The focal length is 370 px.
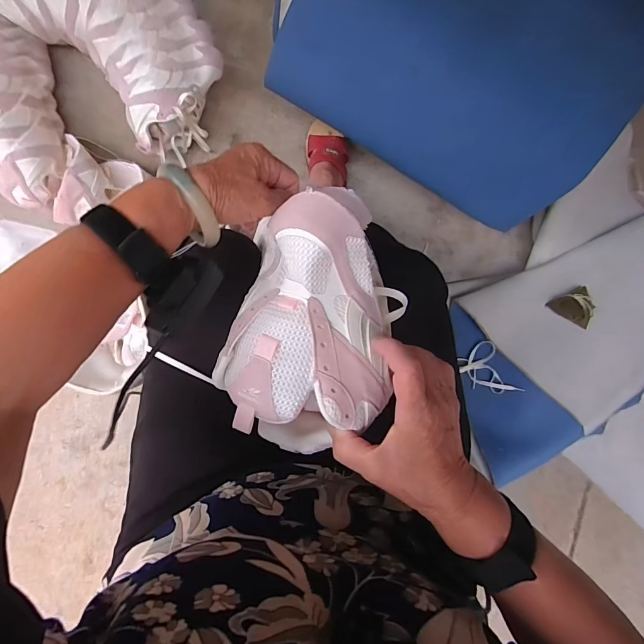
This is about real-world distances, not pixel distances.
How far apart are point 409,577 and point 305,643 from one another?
0.09 m

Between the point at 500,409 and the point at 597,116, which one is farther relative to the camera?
the point at 500,409

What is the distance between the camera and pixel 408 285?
1.599ft

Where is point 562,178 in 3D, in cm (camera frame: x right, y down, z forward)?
(38.7, -23.1, 61.4)

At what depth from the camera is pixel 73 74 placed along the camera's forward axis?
0.77m

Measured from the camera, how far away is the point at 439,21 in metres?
0.66

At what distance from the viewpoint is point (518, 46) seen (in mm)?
641

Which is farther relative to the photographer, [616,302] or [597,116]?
[616,302]

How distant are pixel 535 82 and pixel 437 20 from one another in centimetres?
20.1

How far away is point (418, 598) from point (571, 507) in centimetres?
84.6

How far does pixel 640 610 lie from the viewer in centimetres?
84.8

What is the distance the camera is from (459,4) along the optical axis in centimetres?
64.6

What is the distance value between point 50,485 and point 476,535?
2.792ft

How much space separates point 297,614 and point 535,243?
2.785 ft

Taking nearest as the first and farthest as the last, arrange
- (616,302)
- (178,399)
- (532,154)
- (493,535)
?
(493,535) → (178,399) → (532,154) → (616,302)

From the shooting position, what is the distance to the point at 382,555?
269 mm

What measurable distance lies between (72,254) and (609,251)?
1320 millimetres

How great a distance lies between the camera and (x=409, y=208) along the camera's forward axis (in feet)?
2.73

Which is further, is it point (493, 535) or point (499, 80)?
point (499, 80)

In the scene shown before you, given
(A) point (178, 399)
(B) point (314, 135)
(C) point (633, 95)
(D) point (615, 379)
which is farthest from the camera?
(D) point (615, 379)

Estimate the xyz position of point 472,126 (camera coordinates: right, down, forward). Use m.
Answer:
(0.282, -0.366, 0.715)

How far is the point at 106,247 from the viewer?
0.24 metres

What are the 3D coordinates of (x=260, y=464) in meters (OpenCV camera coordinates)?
(-0.058, 0.135, 0.351)
